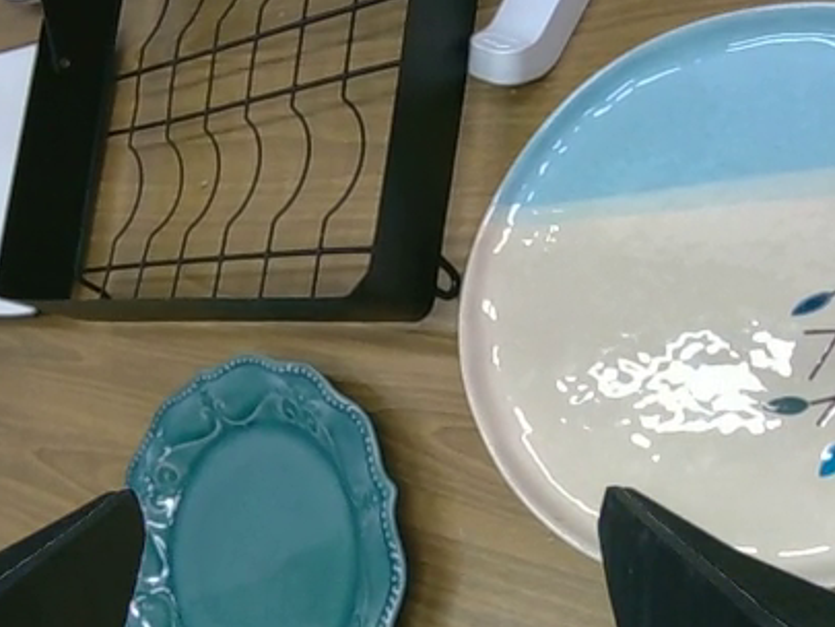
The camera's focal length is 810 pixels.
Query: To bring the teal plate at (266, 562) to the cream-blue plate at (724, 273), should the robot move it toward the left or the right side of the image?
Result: right
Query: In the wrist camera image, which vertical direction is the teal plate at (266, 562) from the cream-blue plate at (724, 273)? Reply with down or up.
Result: down
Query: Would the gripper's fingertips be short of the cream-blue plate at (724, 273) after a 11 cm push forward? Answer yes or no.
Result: Yes.
